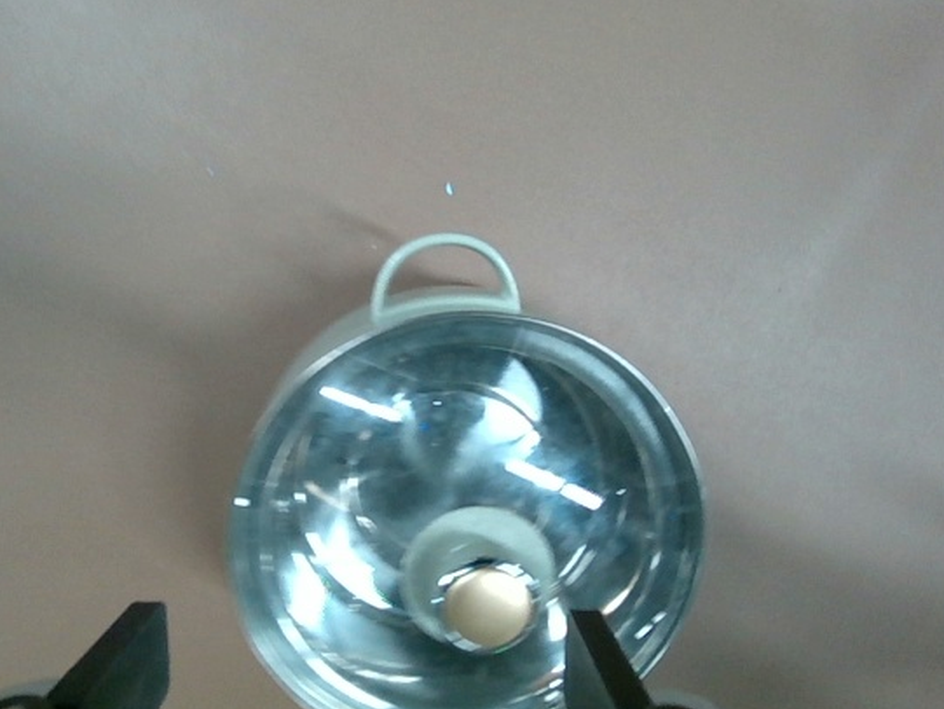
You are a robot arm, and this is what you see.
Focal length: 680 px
[request] Scanning the camera image from right to left, does the knob show up later than the gripper?
[reply] no
[request] Would shifting the gripper to the right, as the camera sees it, shrink its sideways misalignment with the knob?
[reply] yes
